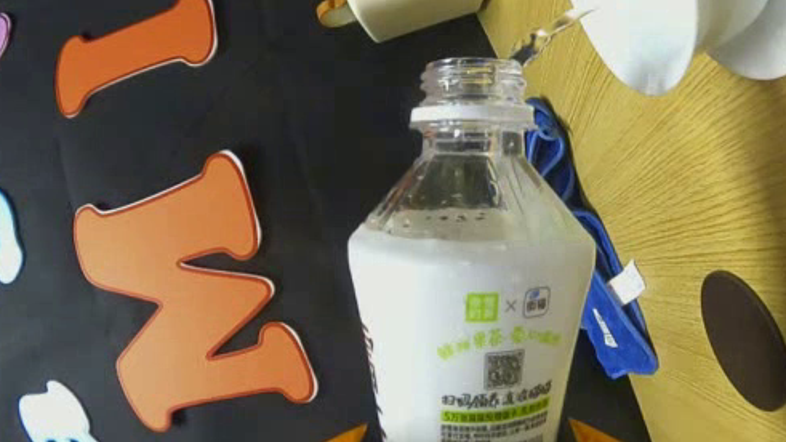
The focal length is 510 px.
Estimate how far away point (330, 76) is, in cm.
64.0
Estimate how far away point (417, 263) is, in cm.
9.6
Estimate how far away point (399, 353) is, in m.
0.103
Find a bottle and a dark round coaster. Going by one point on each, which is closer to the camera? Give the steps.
Bottle: pixel (473, 252), depth ≈ 9.5 cm
Dark round coaster: pixel (743, 332), depth ≈ 26.1 cm
Depths: 9.5 < 26.1
Answer: bottle
